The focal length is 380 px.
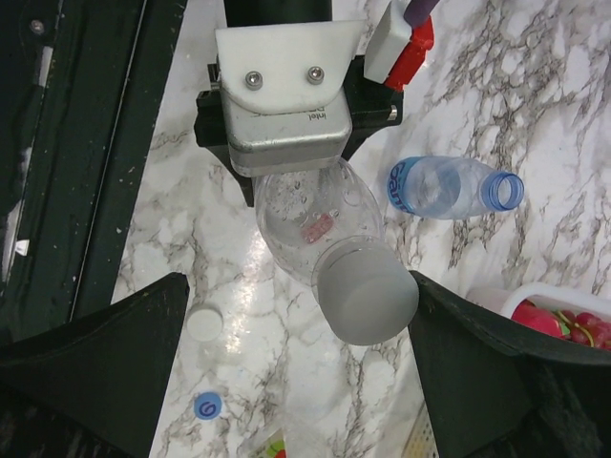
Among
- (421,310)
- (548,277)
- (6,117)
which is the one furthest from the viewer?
(548,277)

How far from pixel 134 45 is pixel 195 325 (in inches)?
11.44

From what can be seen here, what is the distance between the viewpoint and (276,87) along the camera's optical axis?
119 mm

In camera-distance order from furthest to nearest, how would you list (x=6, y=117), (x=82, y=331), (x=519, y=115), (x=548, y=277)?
(x=548, y=277)
(x=519, y=115)
(x=6, y=117)
(x=82, y=331)

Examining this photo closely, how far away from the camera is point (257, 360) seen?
17.45 inches

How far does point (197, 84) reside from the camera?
0.373m

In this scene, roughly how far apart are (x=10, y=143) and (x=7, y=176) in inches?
1.20

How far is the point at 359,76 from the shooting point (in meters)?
0.125

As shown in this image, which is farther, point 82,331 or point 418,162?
point 418,162

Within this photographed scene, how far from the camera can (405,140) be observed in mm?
431

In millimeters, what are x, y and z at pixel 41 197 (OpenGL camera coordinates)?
(-260, 33, -362)

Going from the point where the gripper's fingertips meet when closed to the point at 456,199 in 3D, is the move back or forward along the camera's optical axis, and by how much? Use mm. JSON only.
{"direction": "forward", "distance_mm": 172}

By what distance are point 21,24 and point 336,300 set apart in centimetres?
39.4

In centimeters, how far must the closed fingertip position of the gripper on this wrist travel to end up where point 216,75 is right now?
14.5

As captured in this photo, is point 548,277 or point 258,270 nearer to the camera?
point 258,270

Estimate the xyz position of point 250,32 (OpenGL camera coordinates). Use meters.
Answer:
(-0.019, 0.064, -0.120)

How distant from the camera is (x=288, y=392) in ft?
1.510

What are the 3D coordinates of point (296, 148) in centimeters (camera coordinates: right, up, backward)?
(-0.4, 2.7, -12.4)

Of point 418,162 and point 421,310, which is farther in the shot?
point 418,162

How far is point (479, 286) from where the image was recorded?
0.492 metres

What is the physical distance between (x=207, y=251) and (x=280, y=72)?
312 mm

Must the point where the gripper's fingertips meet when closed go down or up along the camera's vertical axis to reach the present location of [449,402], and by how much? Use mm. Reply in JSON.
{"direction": "down", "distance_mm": 27}

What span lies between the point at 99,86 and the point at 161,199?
0.121 meters

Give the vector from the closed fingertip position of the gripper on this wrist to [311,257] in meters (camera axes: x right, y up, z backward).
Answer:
(0.008, 0.009, -0.003)

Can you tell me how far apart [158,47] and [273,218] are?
0.285m

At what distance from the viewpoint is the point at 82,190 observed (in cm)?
37.0

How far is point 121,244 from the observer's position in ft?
1.278
